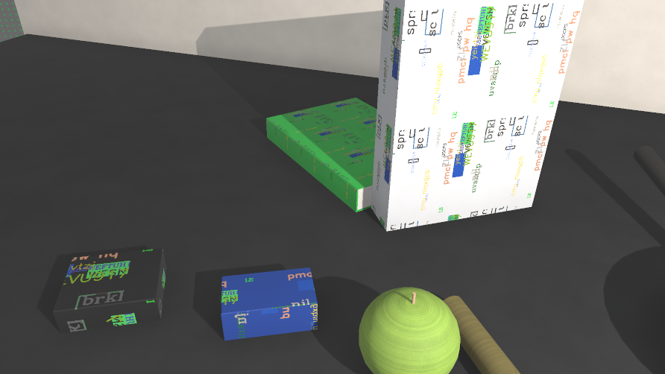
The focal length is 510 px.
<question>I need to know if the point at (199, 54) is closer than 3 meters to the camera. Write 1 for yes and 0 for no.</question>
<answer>1</answer>
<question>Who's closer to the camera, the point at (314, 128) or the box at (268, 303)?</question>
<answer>The box at (268, 303)</answer>
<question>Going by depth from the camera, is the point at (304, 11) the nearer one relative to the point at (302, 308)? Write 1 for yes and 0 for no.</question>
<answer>0</answer>
